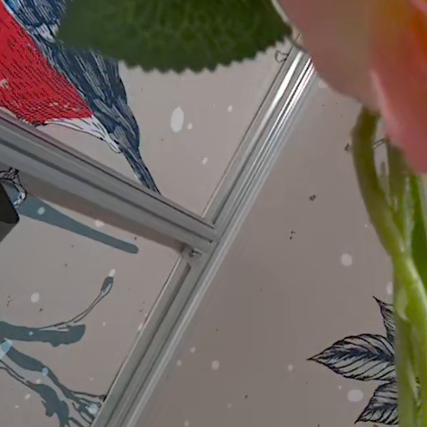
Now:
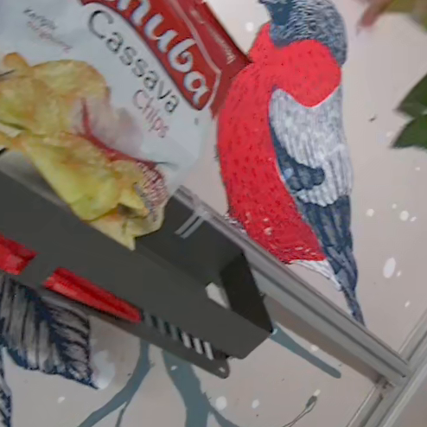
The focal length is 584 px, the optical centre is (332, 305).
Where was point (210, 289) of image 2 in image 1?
out of view
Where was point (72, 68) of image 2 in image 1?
out of view
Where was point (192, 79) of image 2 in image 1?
out of view
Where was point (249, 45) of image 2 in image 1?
out of view
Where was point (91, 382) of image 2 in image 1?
out of view
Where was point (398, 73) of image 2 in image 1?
out of view
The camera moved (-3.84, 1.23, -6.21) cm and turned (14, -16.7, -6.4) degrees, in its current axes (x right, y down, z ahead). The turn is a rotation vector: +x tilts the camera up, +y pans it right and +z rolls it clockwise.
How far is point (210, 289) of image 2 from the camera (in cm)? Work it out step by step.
Same point in image 1: out of view, so can't triangulate
Estimated depth ≈ 60.9 cm
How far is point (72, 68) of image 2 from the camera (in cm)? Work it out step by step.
Same point in image 1: out of view, so can't triangulate
Estimated depth ≈ 38.9 cm
